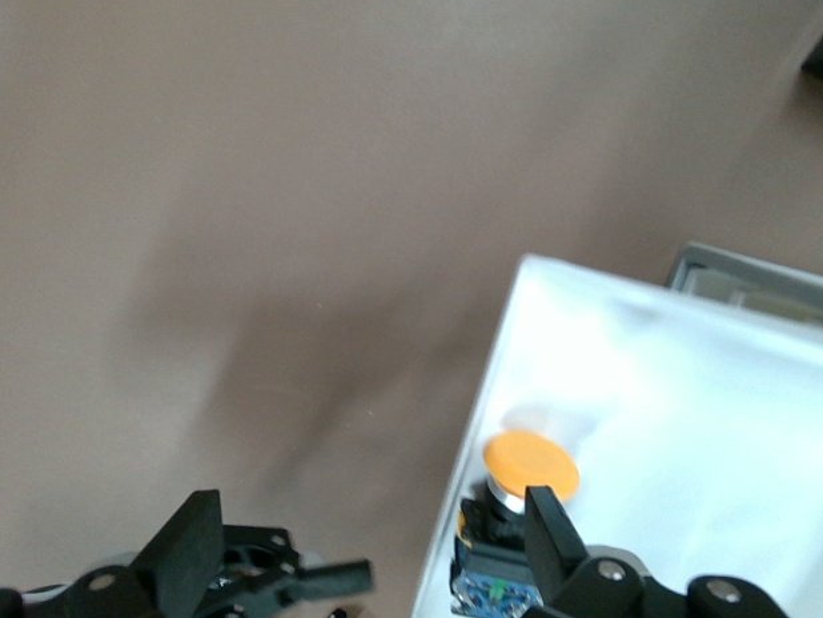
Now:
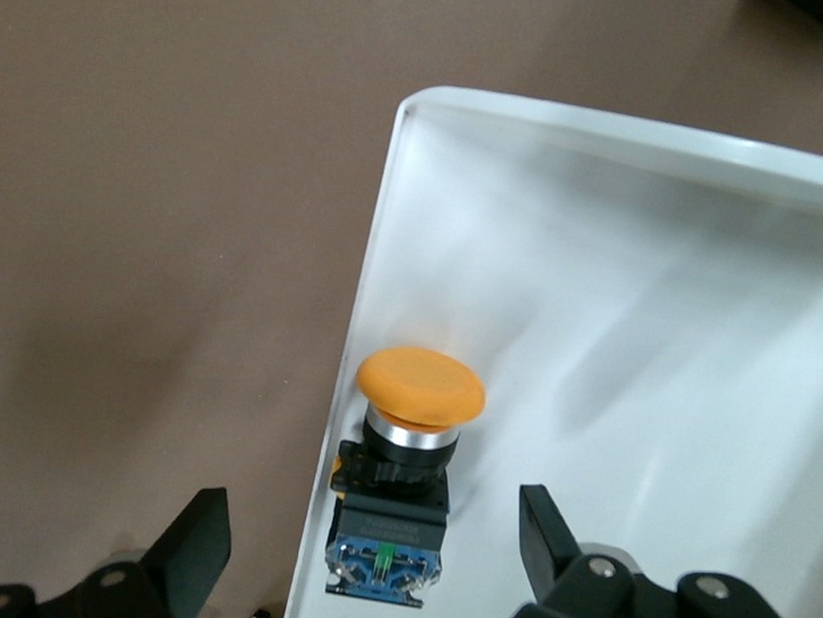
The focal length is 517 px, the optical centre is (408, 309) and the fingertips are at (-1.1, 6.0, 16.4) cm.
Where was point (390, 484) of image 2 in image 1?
[508, 539]
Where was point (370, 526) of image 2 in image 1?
[490, 567]
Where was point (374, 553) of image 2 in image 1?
[490, 586]
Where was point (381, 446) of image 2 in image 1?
[499, 509]
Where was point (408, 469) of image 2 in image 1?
[524, 528]
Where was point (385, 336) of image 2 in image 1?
[500, 422]
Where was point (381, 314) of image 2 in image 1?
[498, 406]
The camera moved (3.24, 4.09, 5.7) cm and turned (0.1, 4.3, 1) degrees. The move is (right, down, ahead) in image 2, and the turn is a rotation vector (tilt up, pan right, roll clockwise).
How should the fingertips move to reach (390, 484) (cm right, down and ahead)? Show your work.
Same point in image 1: (508, 539)
Lens distortion: small
Corrected for the turn = (508, 539) rotated by (-0.1, -4.3, -1) degrees = (472, 536)
Parallax in x = 472 − 390 = 82 px
Pixels from centre = 472 − 408 = 64 px
Depth = (focal length × move right − pixels from centre × move ahead) ÷ parallax = (517 × 3.24 − 64 × 5.7) ÷ 82 = (1675.08 − 364.8) ÷ 82 = 1310.28 ÷ 82 = 16.0 cm
Right of the camera = (x − centre x) × depth ÷ focal length = (390 − 408) × 16.0 ÷ 517 = -0.6 cm
Down from the camera = (y − centre y) × depth ÷ focal length = (484 − 309) × 16.0 ÷ 517 = 5.4 cm
From the fingertips = (right, down, depth) − fingertips = (-0.6, 5.4, 16.0) − (-1.1, 6.0, 16.4) = (0.5, -0.6, -0.4) cm
Would the fingertips close on that exact spot? yes
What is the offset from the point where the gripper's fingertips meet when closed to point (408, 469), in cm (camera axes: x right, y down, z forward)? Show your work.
Same point in image 1: (524, 528)
Lens distortion: small
Corrected for the turn = (524, 528) rotated by (-0.1, -4.3, -1) degrees = (488, 524)
Parallax in x = 488 − 408 = 80 px
Pixels from centre = 488 − 408 = 80 px
Depth = (focal length × move right − pixels from centre × move ahead) ÷ parallax = (517 × 3.24 − 80 × 5.7) ÷ 80 = (1675.08 − 456) ÷ 80 = 1219.08 ÷ 80 = 15.2 cm
Right of the camera = (x − centre x) × depth ÷ focal length = (408 − 408) × 15.2 ÷ 517 = 0.0 cm
Down from the camera = (y − centre y) × depth ÷ focal length = (469 − 309) × 15.2 ÷ 517 = 4.7 cm
From the fingertips = (right, down, depth) − fingertips = (0.0, 4.7, 15.2) − (-1.1, 6.0, 16.4) = (1.1, -1.3, -1.2) cm
Would the fingertips close on that exact spot? maybe
